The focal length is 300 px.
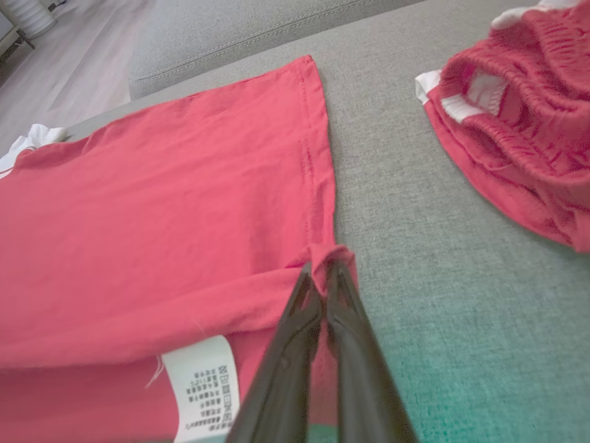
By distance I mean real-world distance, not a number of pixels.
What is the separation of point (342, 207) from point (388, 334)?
0.067 metres

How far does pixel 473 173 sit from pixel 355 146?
66 millimetres

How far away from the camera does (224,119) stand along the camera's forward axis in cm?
22.8

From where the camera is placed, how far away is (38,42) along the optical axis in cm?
251.2

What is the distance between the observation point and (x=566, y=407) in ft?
0.286

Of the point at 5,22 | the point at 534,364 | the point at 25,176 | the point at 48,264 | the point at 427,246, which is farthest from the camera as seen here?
the point at 5,22

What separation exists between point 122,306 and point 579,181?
20.6 centimetres

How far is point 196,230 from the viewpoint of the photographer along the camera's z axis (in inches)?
6.87

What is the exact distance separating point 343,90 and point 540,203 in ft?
0.468

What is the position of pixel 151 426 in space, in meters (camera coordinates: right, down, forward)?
(-0.061, 0.087, 0.125)

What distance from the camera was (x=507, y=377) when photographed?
97 millimetres

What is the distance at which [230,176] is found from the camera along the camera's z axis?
0.190m

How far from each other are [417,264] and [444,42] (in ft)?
0.596

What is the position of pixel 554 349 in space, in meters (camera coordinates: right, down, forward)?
(0.094, 0.046, 0.096)

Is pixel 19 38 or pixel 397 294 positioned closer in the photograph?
pixel 397 294

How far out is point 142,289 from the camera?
0.540 feet

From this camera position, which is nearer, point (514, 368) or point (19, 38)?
point (514, 368)

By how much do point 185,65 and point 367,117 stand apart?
37.0cm

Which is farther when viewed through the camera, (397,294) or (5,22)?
(5,22)

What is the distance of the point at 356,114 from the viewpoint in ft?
0.635

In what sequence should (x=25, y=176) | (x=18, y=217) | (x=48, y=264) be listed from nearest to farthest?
(x=48, y=264) → (x=18, y=217) → (x=25, y=176)

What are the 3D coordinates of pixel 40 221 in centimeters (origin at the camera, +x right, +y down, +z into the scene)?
(-18.5, 0.0, 23.1)

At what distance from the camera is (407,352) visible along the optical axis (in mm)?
110
